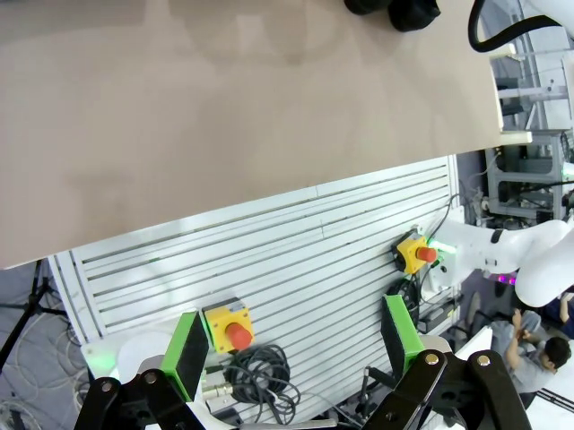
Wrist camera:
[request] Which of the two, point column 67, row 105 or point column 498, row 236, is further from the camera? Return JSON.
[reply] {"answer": "point column 498, row 236"}
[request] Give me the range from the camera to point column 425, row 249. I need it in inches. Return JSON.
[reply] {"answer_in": 29.5}
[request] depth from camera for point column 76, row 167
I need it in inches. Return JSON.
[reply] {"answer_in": 13.2}
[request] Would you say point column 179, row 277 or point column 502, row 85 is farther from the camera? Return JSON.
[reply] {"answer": "point column 502, row 85"}
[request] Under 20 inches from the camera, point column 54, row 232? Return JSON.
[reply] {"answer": true}
